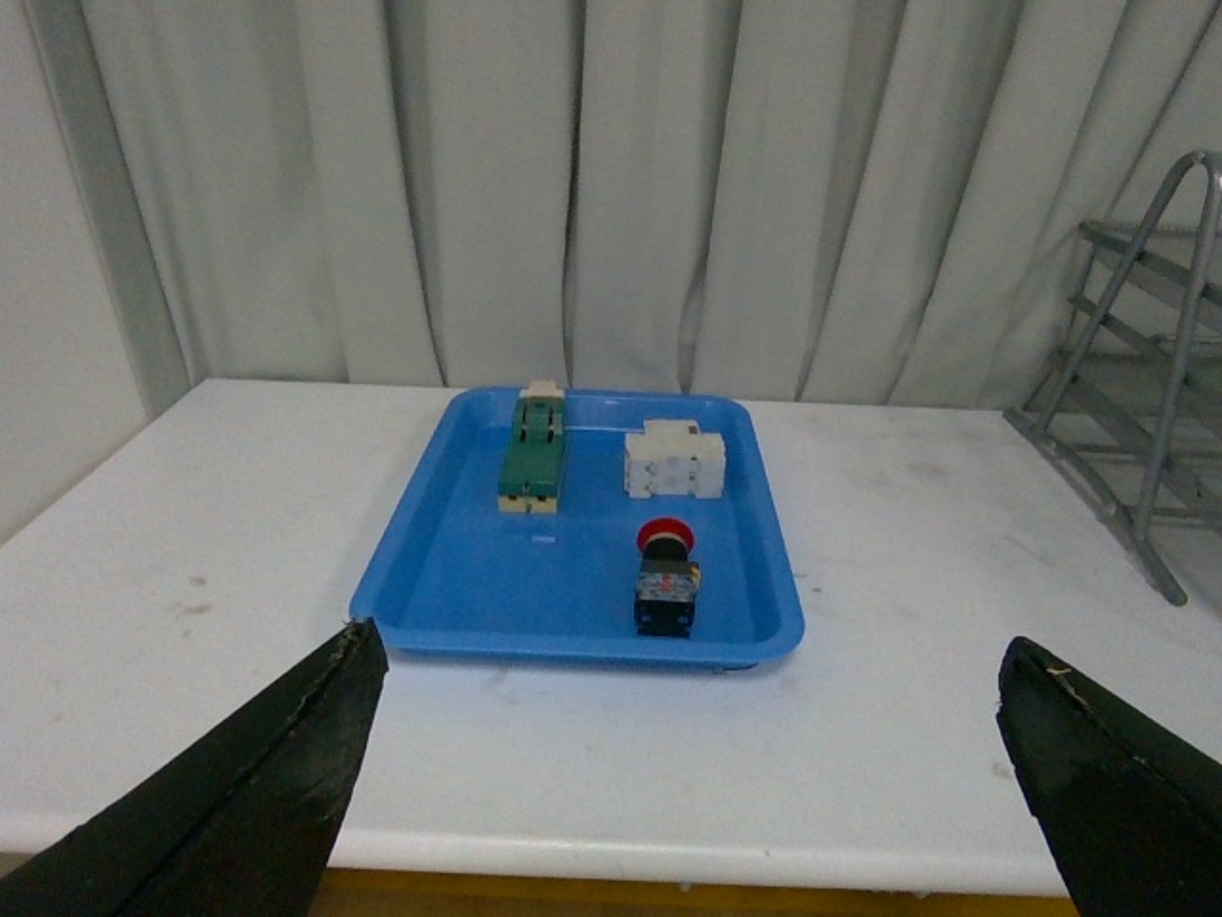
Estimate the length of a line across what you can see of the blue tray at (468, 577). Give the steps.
True span ~ 26.1 cm
Edges: (394, 517), (781, 535)
Apparent span = sqrt((781 - 394)**2 + (535 - 517)**2) = 387 px
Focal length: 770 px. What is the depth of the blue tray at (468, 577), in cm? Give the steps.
Depth = focal length * true span / apparent span = 770 * 26.1 / 387 = 51.9 cm
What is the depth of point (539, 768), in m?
0.39
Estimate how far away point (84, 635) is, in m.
0.46
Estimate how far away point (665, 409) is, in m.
0.67
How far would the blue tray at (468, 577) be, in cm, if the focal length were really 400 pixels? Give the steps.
Depth = focal length * true span / apparent span = 400 * 26.1 / 387 = 27.0 cm
